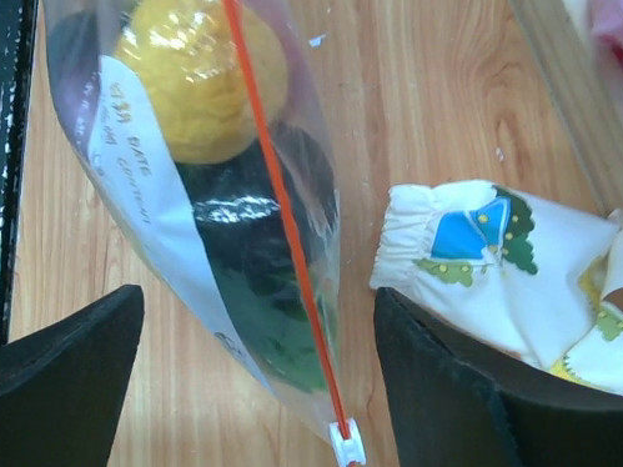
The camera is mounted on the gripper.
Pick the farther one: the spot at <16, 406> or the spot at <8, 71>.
spot at <8, 71>
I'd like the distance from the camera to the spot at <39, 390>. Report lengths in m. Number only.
0.082
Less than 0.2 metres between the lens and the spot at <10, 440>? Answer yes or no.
Yes.
